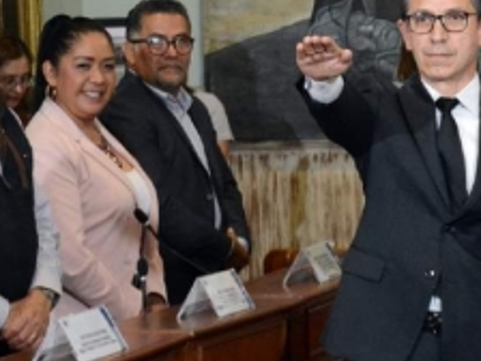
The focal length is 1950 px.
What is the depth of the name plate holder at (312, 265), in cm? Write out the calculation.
Endpoints: (285, 274), (341, 274)
Real size ≈ 16.8 cm
Size in the image = 341 − 285 = 56 px
Depth = focal length × real size ÷ size in the image = 1950 × 16.8 ÷ 56 = 585.0 cm
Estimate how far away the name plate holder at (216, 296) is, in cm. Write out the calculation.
Endpoints: (177, 316), (250, 295)
Real size ≈ 19.8 cm
Size in the image = √((250 − 177)² + (316 − 295)²) = 76 px
Depth = focal length × real size ÷ size in the image = 1950 × 19.8 ÷ 76 = 508.0 cm
